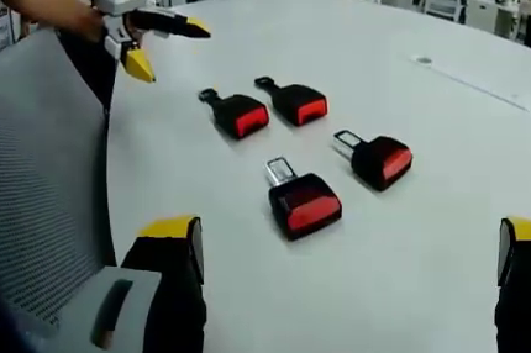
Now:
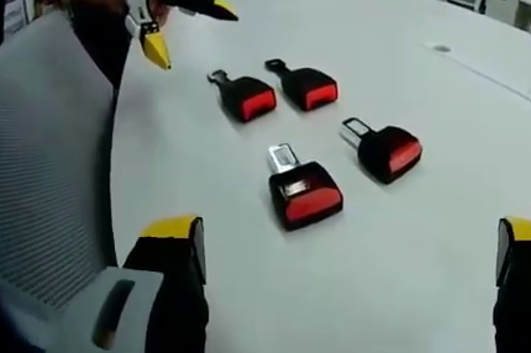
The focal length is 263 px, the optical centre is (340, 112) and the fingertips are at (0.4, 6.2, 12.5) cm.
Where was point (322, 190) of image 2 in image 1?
[322, 199]
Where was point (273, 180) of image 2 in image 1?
[273, 193]
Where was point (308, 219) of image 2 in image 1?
[308, 228]
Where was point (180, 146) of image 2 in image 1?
[176, 163]
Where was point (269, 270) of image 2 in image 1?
[274, 279]
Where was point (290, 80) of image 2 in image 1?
[280, 97]
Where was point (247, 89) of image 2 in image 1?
[240, 106]
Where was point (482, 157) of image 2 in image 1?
[470, 162]
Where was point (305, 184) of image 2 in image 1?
[304, 195]
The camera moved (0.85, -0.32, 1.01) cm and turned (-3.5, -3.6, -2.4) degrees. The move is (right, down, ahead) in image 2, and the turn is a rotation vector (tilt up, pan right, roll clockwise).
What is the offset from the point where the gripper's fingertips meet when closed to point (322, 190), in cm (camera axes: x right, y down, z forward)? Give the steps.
In image 1: (322, 199)
Lens distortion: too large to triangulate
Depth ≈ 19.5 cm
Right of the camera ≈ -1.3 cm
Down from the camera ≈ 6.0 cm
Offset = (right, down, depth) - fingertips = (-1.3, 6.0, 19.5) - (0.4, 6.2, 12.5) = (-1.7, -0.2, 7.0) cm
Between the fingers? no
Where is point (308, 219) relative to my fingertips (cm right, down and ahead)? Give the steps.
In image 1: (308, 228)
Lens distortion: small
Corrected for the turn = (308, 228) rotated by (3.5, 3.6, 2.4) degrees = (321, 208)
Shift in x = 321 - 308 = 13 px
Pixels from centre = 321 - 340 = -19 px
Depth = (focal length * move right - pixels from centre * move ahead) / shift = (263 * 0.85 - (-19) * 1.01) / 13 = (223.55 - (-19.19)) / 13 = 242.74 / 13 = 18.7 cm
Right of the camera ≈ -2.5 cm
Down from the camera ≈ 8.1 cm
Offset = (right, down, depth) - fingertips = (-2.5, 8.1, 18.7) - (0.4, 6.2, 12.5) = (-2.9, 1.9, 6.2) cm
Between the fingers? no
